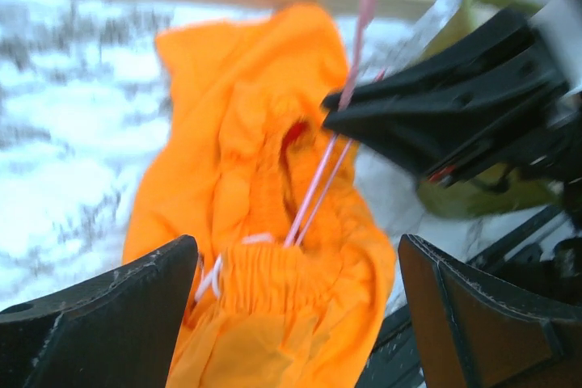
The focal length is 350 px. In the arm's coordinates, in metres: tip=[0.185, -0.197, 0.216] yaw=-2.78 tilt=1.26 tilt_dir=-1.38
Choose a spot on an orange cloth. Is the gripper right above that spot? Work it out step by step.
Orange cloth: pixel (286, 331)
Going straight down, the gripper lands at: (235, 272)
Error right in the picture ≈ 0.029 m
Error up in the picture ≈ -0.038 m
Picture right, in the arm's axes = (cos(yaw), sin(yaw)) = (cos(-2.78), sin(-2.78)) = (-0.935, -0.354)
Picture up, in the arm's axes = (-sin(yaw), cos(yaw)) = (0.354, -0.935)
Move = error right · picture right + error up · picture up = 0.029 · (-0.935, -0.354) + (-0.038) · (0.354, -0.935) = (-0.041, 0.025) m
Target = tip + move = (0.185, -0.197) + (-0.041, 0.025) = (0.144, -0.172) m
Length of the move = √((-0.041)² + 0.025²) = 0.048 m
Lined up (within 0.02 m)? 0.048 ≥ 0.02, so no
